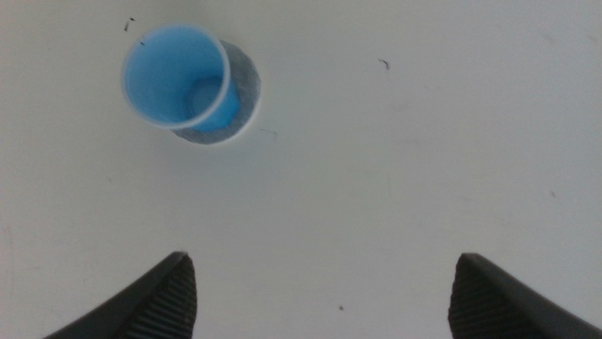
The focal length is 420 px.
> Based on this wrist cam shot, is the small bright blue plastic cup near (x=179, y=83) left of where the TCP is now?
Yep.
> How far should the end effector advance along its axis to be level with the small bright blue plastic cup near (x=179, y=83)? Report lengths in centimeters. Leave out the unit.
23.8
